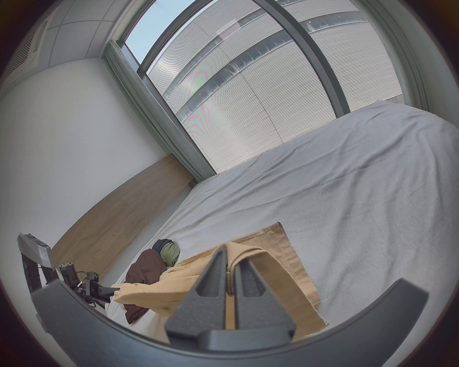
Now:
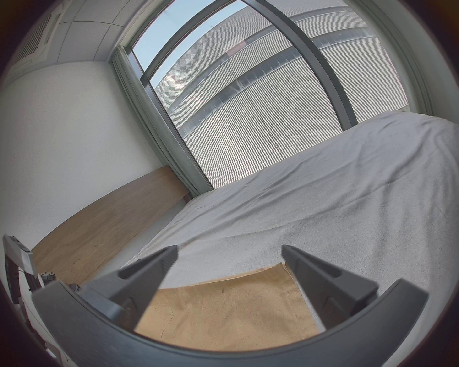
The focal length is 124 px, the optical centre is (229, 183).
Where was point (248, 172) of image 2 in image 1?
[248, 157]
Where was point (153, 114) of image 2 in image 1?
[154, 106]
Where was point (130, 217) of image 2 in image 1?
[143, 205]
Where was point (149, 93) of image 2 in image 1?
[147, 85]
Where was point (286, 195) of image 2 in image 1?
[281, 177]
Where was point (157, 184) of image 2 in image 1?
[164, 173]
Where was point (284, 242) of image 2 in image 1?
[278, 210]
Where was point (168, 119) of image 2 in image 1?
[167, 109]
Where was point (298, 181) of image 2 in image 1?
[291, 165]
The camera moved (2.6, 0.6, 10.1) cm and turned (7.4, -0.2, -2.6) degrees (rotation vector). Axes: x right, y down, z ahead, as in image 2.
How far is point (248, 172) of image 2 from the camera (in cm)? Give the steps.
Match in image 1: (248, 157)
Lens distortion: small
Corrected for the turn = (248, 157) rotated by (-7.4, 0.2, 2.6) degrees = (249, 174)
Shift in y = 174 - 172 = 2 px, too small to triangulate
Depth by eye ≈ 113.4 cm
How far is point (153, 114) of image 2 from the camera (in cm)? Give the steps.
Match in image 1: (154, 106)
Lens distortion: too large to triangulate
Depth by eye ≈ 102.5 cm
